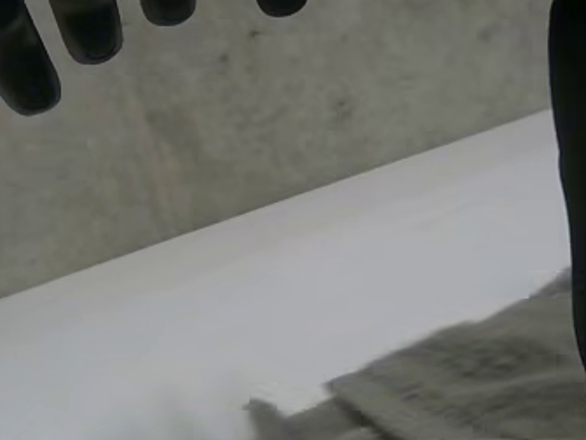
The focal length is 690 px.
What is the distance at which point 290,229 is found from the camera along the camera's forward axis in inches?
23.84

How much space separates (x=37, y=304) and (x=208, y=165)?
0.21 m

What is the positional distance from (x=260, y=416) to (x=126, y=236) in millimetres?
371

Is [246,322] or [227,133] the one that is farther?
[227,133]

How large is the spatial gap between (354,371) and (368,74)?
46.6cm

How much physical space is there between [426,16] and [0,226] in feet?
1.61

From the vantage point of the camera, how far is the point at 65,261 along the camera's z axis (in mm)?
645

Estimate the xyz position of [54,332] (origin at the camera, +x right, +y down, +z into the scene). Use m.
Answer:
(-0.180, 0.086, 0.517)

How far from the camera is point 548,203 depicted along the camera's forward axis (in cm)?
49.6

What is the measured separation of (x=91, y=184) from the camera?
0.65 m

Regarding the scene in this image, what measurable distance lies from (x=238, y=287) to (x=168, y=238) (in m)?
0.20

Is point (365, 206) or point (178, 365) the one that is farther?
point (365, 206)

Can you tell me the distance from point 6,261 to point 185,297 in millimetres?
213

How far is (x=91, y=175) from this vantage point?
646 millimetres

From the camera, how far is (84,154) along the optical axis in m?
0.64

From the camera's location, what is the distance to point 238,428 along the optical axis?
0.33 meters

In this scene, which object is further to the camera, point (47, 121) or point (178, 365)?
point (47, 121)

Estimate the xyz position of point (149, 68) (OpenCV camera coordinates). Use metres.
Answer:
(-0.134, -0.140, 0.655)

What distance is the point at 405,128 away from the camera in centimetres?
77.3

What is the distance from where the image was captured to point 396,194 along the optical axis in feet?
2.04

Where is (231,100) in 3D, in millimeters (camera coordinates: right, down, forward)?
(-61, -117, 691)
